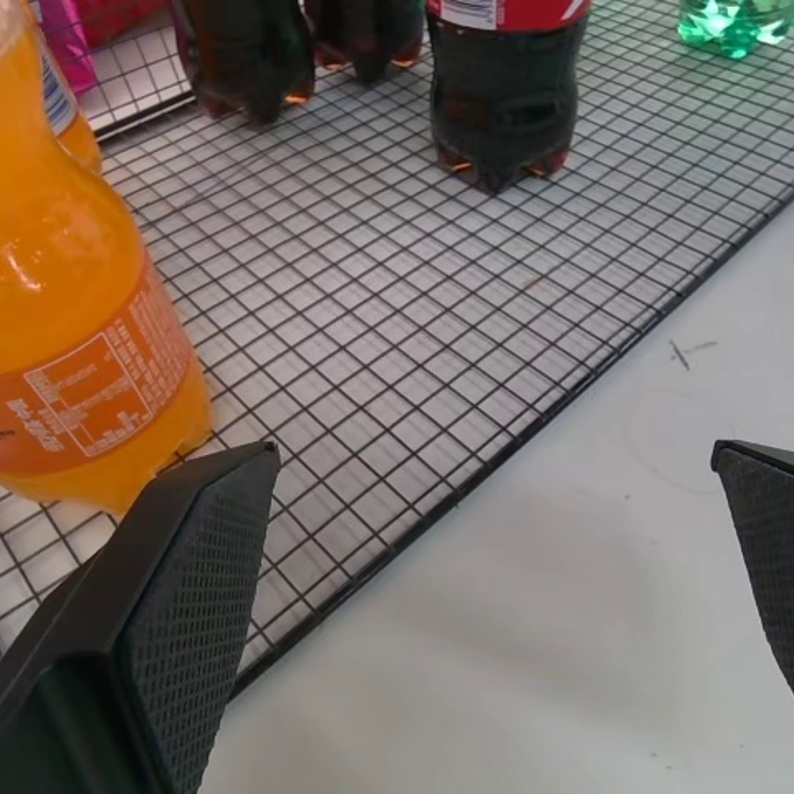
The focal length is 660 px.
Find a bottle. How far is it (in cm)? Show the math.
Pixel: (505, 65)
Edge pixels: (432, 95), (576, 95)
Size in the image = 576 − 432 = 144 px
True size ≈ 5.5 cm
Depth = focal length × true size ÷ size in the image = 660 × 5.5 ÷ 144 = 25.2 cm
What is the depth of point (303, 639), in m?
0.167
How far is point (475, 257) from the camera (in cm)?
25.4
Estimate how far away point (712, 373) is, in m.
0.213
